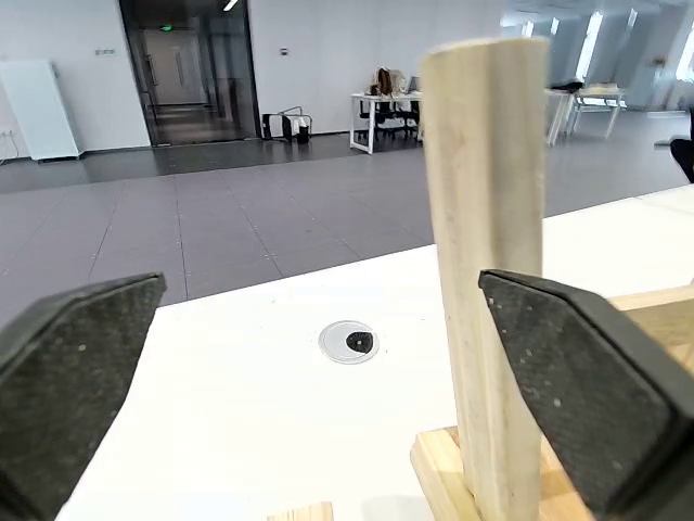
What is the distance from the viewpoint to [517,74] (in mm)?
84

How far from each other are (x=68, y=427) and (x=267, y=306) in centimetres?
30.5

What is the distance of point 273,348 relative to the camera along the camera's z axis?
309 millimetres

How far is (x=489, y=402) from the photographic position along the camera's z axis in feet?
0.401

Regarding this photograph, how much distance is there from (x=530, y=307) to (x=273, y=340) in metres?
0.275

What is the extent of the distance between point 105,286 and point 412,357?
0.261 meters

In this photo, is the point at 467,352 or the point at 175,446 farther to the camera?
the point at 175,446

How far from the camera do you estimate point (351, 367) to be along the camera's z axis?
0.287 m

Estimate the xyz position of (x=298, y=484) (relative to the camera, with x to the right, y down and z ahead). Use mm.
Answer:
(-27, 130, 202)

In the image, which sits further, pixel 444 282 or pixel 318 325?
pixel 318 325

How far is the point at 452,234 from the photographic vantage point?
0.357ft

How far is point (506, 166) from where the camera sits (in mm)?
92

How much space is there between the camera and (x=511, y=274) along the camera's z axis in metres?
0.087

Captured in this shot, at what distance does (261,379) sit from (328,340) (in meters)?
0.072

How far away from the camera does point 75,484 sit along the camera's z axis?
6.3cm

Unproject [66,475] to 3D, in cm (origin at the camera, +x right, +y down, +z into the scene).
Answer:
(-5.2, 3.8, 6.1)

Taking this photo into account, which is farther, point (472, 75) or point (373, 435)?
point (373, 435)

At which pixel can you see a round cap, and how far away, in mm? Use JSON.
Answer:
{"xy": [349, 342], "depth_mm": 315}
